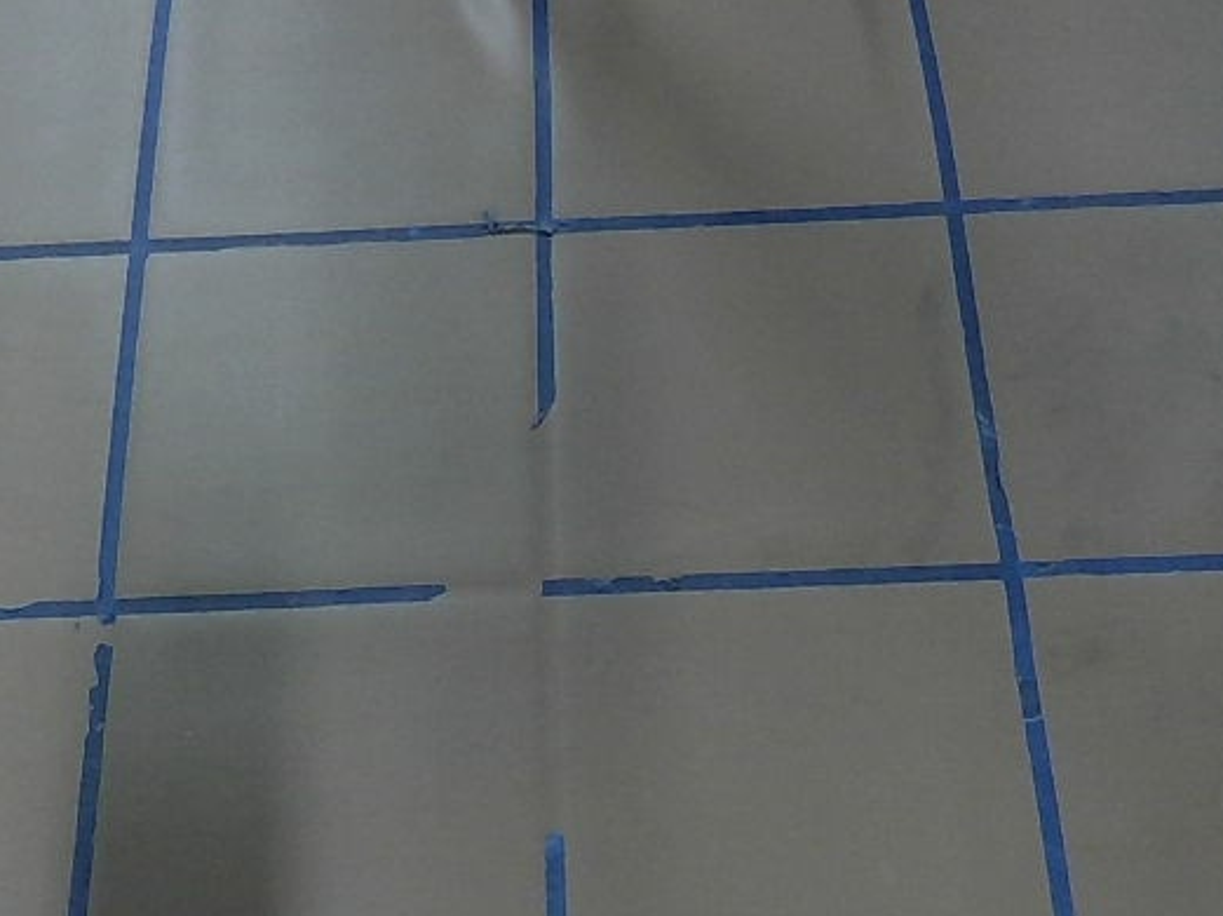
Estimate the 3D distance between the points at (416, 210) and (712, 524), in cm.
27.4
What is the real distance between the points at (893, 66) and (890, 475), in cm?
28.7
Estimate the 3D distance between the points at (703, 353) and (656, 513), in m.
0.106
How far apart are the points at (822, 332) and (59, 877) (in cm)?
51.6
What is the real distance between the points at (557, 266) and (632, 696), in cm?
27.6
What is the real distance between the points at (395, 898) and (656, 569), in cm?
22.5
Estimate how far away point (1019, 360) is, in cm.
92.7
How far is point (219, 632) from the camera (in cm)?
88.4
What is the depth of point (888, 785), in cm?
83.0
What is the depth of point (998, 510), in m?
0.890
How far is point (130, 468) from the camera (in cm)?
93.2
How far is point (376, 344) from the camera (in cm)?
95.4
